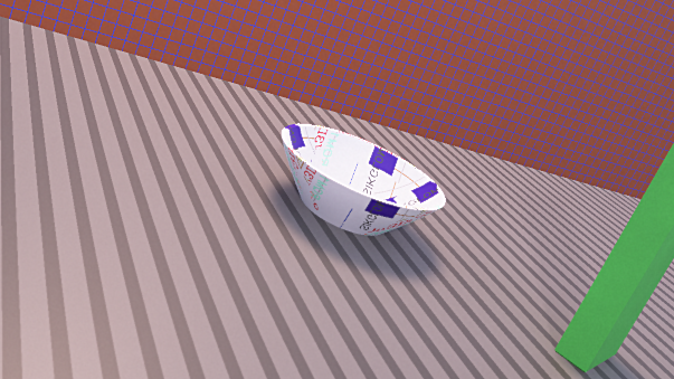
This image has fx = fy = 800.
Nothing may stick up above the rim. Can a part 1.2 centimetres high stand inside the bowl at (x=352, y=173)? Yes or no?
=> yes
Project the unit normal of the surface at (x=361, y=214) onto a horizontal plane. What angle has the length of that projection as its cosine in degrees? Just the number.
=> 38
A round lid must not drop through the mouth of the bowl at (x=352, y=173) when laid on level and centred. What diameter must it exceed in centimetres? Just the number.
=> 7.8
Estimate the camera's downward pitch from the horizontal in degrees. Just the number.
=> 19
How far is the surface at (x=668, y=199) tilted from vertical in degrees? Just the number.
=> 0
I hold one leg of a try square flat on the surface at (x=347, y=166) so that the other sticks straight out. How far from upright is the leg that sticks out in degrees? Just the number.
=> 51
